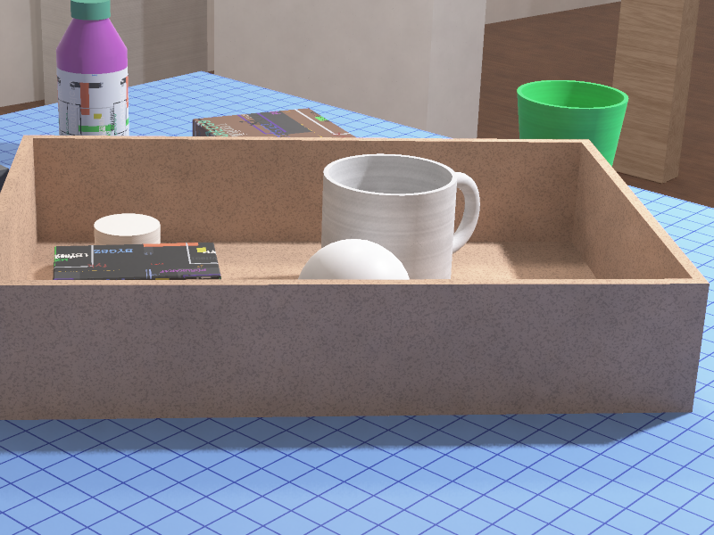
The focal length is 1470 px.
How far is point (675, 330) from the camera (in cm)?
77.3
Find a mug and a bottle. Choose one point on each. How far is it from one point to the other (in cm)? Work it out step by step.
Mug: at (400, 215), depth ≈ 86.1 cm
Bottle: at (92, 73), depth ≈ 111.6 cm
Gap across the image ≈ 25.5 cm
Depth gap = 111.6 - 86.1 = 25.5 cm
Total distance = √(gap across the image² + depth gap²) = √(25.5² + 25.5²) = 36.1 cm
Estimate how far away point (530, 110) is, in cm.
103.1
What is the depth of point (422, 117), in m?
2.87
